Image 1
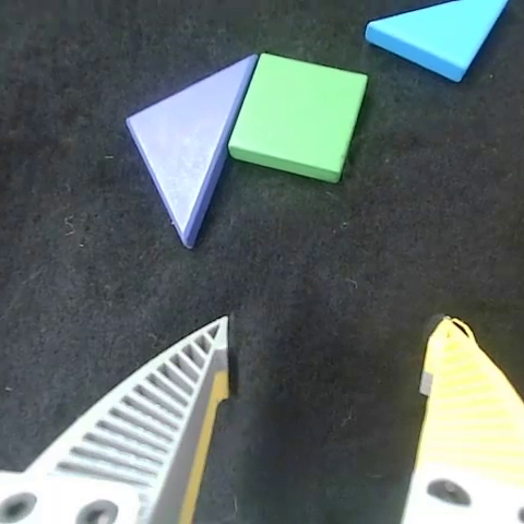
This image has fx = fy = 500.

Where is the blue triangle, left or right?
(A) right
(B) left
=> B
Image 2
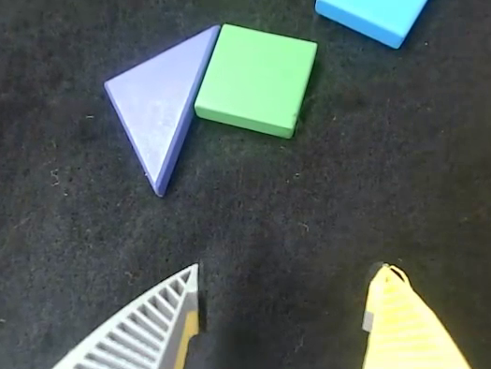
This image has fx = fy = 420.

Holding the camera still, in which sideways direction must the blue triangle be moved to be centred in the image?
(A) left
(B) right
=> B
